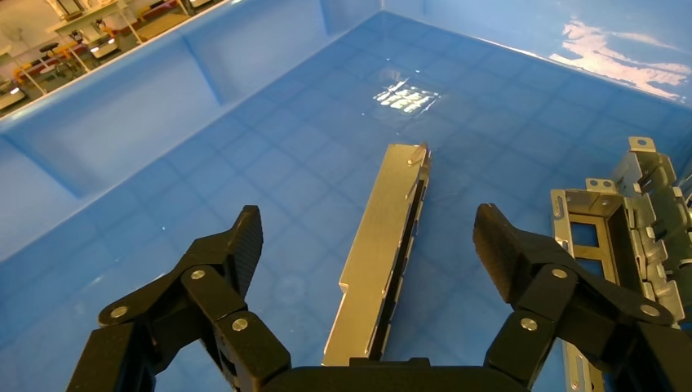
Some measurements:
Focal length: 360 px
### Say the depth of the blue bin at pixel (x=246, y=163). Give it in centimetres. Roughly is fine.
Approx. 27 centimetres

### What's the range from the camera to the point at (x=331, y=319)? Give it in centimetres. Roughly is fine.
Approx. 19 centimetres

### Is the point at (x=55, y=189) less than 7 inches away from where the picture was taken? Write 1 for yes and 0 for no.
0

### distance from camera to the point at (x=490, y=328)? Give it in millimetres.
Approx. 175 millimetres

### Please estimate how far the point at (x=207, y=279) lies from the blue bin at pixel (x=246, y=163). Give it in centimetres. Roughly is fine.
Approx. 18 centimetres

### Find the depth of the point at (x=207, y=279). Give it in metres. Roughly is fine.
Approx. 0.11 metres

